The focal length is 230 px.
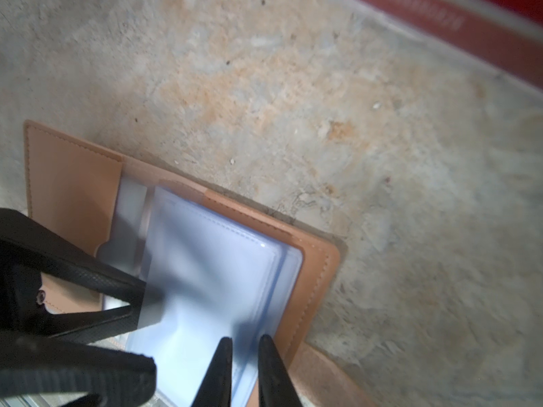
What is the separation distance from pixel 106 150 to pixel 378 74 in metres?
0.116

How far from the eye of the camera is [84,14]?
0.106 meters

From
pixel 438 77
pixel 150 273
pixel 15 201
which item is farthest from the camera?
pixel 15 201

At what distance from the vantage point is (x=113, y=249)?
110 millimetres

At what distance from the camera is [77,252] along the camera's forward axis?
8.6 cm

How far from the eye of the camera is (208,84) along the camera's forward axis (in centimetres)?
9.4

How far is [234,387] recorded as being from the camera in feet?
0.318

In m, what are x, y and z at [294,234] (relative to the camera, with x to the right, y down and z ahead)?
(0.008, 0.012, 0.090)

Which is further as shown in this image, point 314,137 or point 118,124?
point 118,124

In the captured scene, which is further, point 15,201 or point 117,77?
point 15,201

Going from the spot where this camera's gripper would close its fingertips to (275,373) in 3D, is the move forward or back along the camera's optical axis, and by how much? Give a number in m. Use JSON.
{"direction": "back", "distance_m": 0.021}

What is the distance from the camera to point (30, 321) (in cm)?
8.6

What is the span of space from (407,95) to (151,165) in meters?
0.102

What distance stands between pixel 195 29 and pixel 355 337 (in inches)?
5.13

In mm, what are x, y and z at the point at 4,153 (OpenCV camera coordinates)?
(-184, -34, 136)

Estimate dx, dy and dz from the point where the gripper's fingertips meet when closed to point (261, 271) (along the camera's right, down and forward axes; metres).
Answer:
(0.009, -0.031, 0.000)

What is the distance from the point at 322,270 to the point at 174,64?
100 mm

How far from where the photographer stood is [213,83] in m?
0.093

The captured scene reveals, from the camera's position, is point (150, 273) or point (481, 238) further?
point (150, 273)

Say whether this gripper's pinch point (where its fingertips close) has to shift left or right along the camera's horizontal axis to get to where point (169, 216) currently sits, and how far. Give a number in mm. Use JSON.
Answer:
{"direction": "left", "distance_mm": 34}

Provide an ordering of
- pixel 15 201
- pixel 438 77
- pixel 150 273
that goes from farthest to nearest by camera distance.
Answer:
pixel 15 201, pixel 150 273, pixel 438 77

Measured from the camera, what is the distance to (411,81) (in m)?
0.078

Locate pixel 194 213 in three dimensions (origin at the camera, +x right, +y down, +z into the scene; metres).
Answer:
(-0.034, 0.004, 0.096)

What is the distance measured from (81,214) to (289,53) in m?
0.123

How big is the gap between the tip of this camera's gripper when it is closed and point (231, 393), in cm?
2.7

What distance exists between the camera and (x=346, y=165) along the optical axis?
0.277 feet

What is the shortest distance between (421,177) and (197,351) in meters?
0.112
